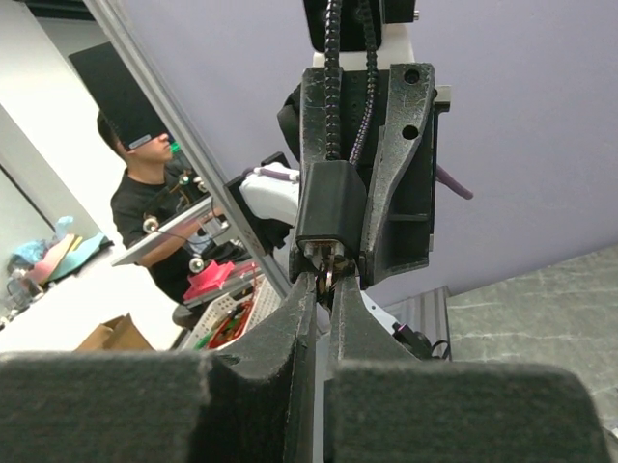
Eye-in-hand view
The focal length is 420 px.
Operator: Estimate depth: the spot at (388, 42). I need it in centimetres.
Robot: 22.5 cm
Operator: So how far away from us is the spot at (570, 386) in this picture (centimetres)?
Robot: 3.0 cm
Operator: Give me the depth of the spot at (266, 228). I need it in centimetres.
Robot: 58.7 cm
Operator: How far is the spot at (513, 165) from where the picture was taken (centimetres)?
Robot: 69.1 cm
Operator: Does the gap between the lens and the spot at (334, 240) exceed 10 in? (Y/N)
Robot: N
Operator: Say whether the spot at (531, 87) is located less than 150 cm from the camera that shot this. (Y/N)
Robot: Y
